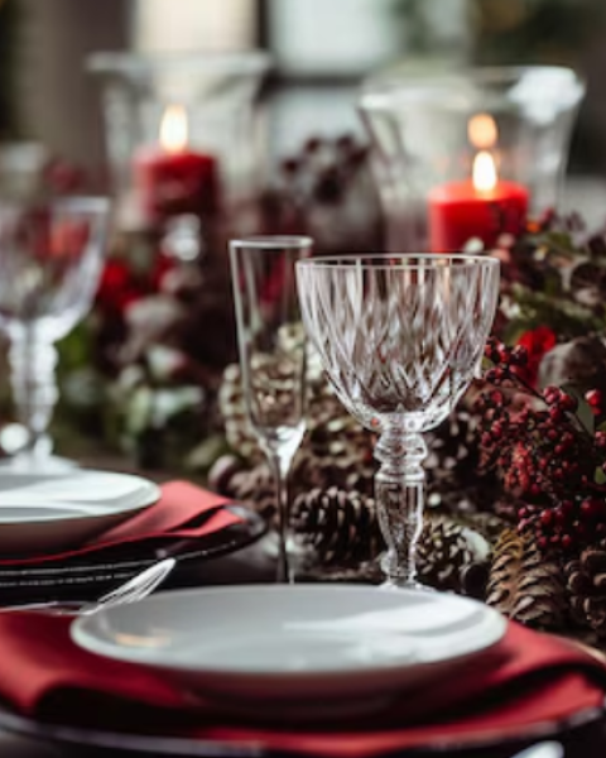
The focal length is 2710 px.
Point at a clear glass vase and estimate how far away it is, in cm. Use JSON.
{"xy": [469, 150], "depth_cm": 204.3}
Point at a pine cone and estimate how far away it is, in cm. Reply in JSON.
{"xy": [527, 584], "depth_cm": 145.1}
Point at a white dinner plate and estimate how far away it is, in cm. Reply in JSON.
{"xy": [296, 642], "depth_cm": 127.8}
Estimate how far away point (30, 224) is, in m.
2.217
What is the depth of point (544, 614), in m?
1.437
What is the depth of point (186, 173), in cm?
264.5
